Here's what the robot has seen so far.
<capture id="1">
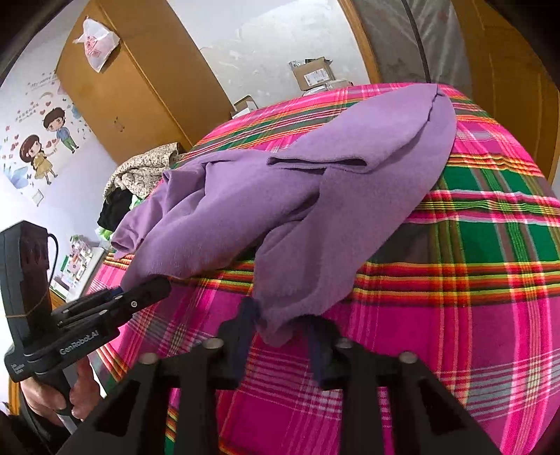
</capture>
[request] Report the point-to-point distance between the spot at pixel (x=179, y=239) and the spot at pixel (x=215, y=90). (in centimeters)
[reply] 146.4
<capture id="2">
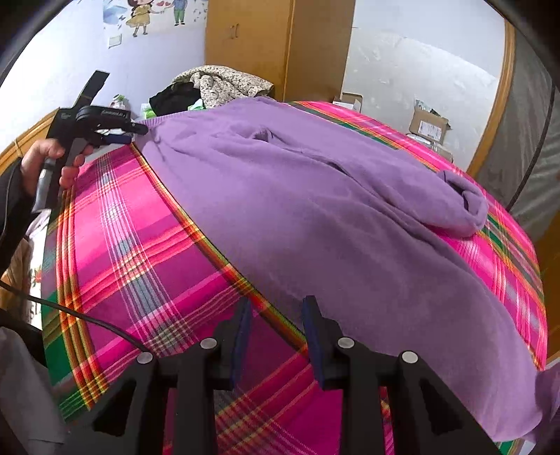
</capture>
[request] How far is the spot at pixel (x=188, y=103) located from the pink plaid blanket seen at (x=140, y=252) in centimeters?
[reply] 88.7
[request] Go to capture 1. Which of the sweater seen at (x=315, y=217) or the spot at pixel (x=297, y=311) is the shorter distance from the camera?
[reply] spot at pixel (x=297, y=311)
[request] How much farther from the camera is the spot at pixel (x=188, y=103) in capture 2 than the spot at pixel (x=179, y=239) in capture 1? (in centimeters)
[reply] 56.4
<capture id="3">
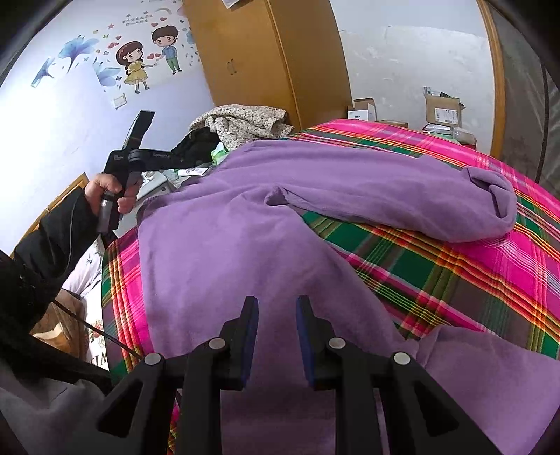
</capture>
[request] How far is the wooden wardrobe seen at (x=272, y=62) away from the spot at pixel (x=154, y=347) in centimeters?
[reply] 116.7
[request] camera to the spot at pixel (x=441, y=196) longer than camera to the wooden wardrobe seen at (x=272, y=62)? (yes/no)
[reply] No.
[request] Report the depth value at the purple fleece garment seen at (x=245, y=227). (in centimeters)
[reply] 23.2
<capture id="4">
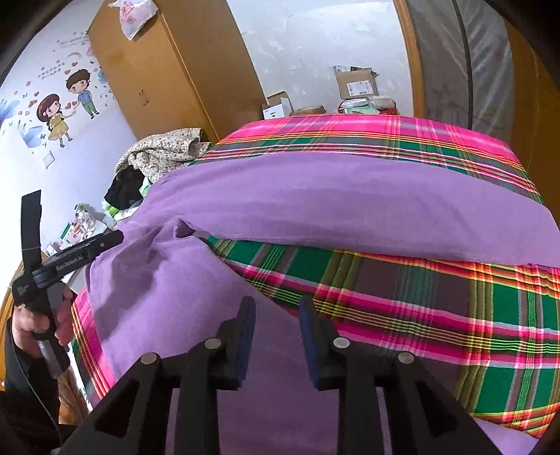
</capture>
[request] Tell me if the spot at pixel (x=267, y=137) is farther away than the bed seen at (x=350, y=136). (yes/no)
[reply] Yes.
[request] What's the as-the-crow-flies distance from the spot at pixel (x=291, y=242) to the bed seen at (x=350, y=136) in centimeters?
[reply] 27.7
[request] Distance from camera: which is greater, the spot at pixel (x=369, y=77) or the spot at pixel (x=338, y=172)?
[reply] spot at pixel (x=369, y=77)
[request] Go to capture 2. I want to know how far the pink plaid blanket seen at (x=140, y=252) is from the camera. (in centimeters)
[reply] 15.0
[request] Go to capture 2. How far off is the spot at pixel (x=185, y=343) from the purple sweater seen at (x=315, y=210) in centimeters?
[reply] 13.7
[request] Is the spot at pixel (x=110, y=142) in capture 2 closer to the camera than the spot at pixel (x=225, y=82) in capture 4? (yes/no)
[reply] Yes.
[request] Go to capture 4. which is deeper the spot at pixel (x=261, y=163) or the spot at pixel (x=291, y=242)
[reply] spot at pixel (x=261, y=163)
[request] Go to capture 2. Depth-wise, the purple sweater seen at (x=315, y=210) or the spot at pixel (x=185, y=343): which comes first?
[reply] spot at pixel (x=185, y=343)
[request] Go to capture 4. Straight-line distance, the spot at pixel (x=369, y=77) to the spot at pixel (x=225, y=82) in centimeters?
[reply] 76.7
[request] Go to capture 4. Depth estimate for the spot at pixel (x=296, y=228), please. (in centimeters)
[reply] 21.5
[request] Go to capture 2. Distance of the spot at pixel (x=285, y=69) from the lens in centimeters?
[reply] 78.1
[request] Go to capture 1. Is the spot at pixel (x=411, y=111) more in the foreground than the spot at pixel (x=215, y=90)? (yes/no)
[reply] Yes.
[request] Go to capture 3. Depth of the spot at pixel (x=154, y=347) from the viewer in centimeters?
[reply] 15.9
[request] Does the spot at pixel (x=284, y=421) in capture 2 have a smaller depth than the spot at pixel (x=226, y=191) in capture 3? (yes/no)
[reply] Yes.
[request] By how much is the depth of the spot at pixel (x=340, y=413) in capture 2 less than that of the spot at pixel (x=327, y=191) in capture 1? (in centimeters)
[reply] 4.1
